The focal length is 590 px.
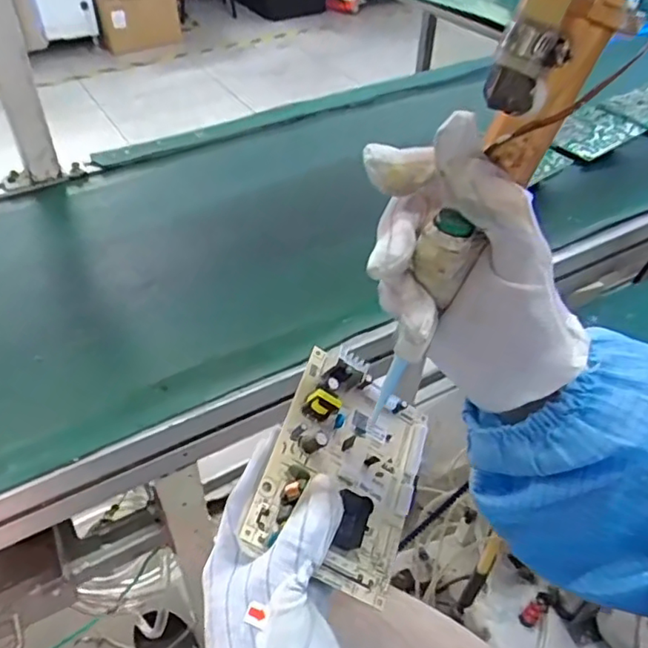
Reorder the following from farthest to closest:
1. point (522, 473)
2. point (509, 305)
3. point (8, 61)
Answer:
point (8, 61) > point (522, 473) > point (509, 305)

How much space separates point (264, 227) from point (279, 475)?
1.206 feet

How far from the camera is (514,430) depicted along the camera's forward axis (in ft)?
0.961

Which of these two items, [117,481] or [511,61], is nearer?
[511,61]

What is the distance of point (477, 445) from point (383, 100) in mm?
744

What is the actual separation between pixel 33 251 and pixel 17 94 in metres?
0.176

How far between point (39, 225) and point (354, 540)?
0.550 meters

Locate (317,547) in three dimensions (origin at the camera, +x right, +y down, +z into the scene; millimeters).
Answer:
(-3, 117, 304)

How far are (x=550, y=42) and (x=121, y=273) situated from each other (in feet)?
1.704

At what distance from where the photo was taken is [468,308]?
11.02 inches

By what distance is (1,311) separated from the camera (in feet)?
1.897

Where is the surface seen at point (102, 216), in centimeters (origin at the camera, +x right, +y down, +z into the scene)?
(-27.8, -13.5, 72.9)

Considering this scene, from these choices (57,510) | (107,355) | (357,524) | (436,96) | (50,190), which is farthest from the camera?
(436,96)

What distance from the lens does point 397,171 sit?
26.7 cm

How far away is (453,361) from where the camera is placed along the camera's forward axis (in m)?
0.303

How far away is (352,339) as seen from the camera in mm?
539

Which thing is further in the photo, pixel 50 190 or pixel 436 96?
pixel 436 96

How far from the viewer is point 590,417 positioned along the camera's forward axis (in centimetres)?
28.0

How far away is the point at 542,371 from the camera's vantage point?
0.276 m

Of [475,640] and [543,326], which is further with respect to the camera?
[475,640]

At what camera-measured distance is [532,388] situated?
0.928 feet

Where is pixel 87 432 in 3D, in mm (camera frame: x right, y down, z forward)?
(-191, 88, 462)

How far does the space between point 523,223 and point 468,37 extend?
1.400 m
